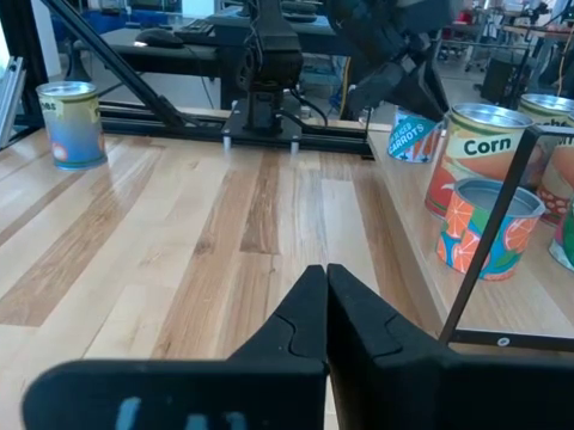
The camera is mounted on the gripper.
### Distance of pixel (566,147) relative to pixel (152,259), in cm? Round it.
42 centimeters

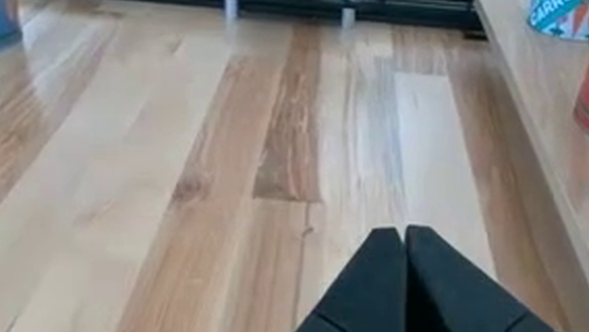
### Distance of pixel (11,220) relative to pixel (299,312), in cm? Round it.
16 centimeters

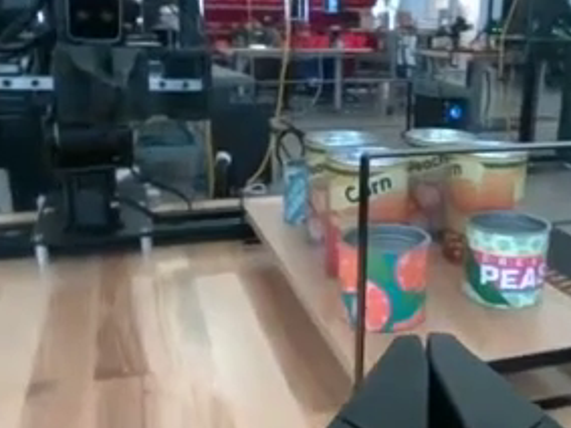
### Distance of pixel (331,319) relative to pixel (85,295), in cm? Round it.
28 centimeters

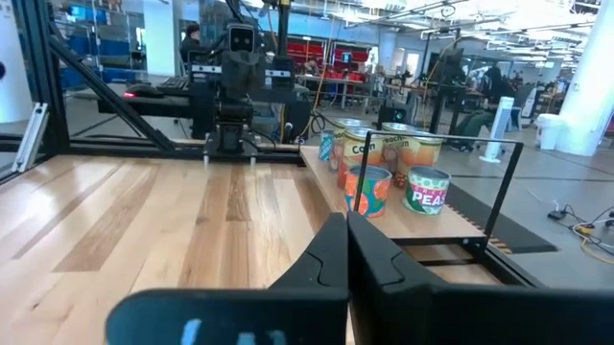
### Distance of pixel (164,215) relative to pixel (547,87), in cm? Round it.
588 centimeters

